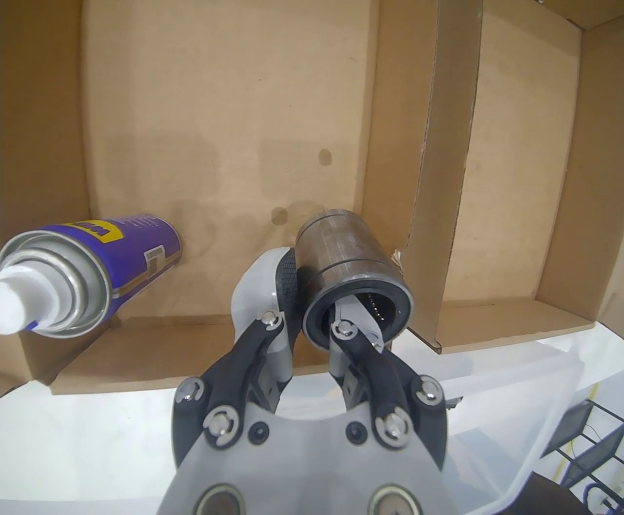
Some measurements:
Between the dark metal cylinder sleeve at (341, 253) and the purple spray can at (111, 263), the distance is 100 mm.
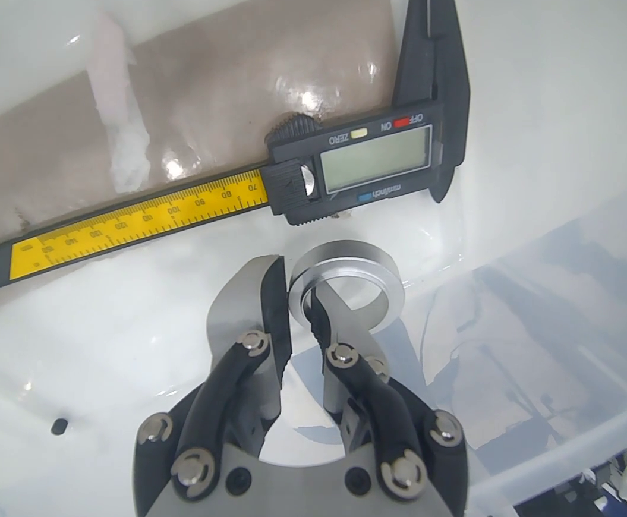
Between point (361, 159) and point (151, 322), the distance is 122 mm.
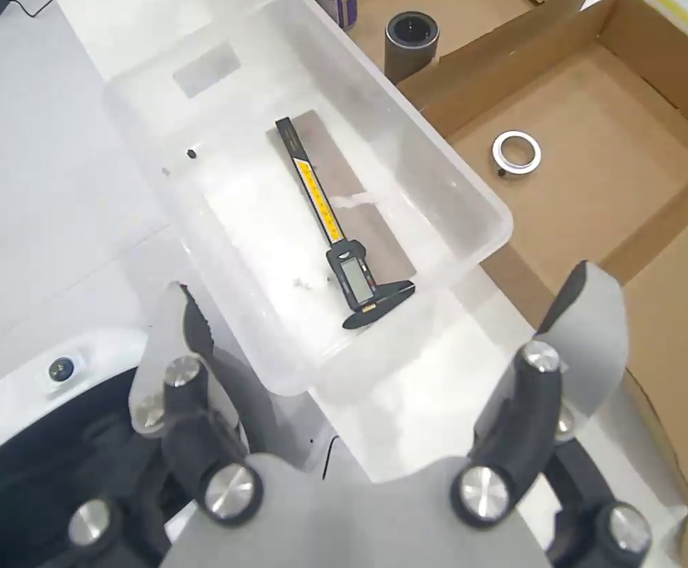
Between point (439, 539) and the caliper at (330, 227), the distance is 282 mm.
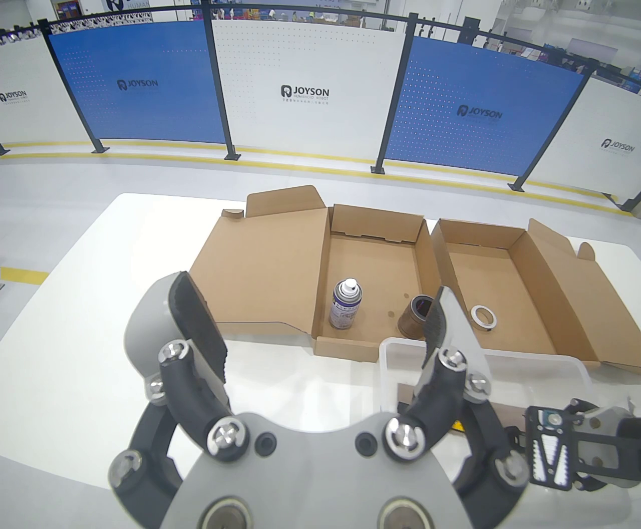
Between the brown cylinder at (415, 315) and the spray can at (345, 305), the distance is 115 mm.
